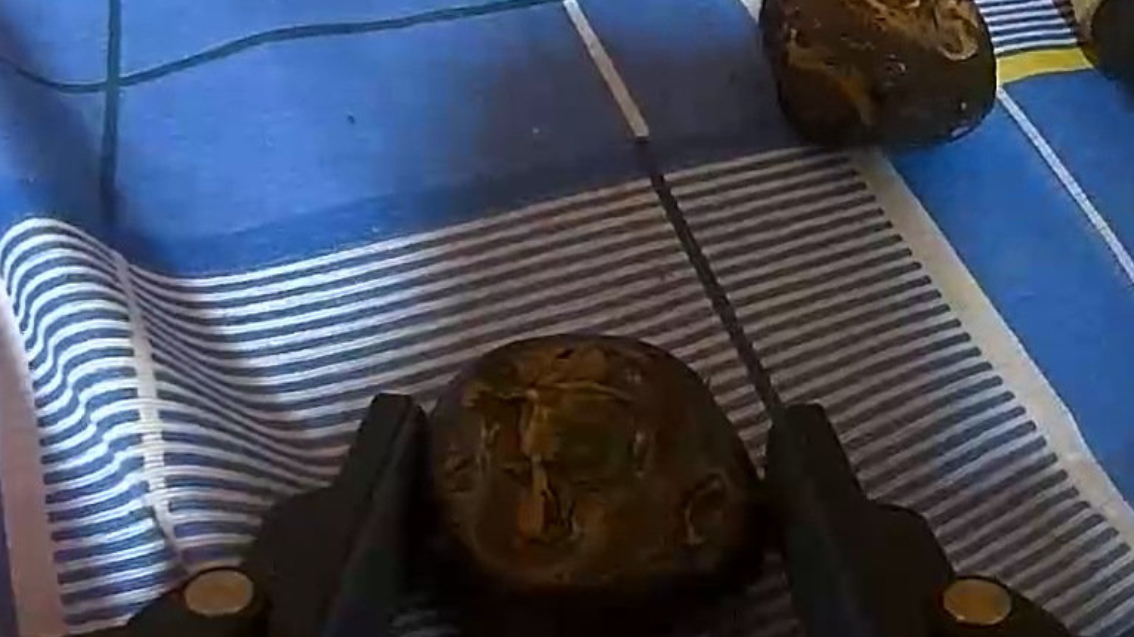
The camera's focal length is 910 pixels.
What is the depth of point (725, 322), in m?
0.140
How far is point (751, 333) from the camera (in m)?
0.139
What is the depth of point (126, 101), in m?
0.156
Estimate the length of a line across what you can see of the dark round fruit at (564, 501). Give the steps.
True size ≈ 4.0 cm
Endpoints: (431, 568), (728, 420)
Size in the image = √((728 − 431)² + (568 − 420)²) = 332 px
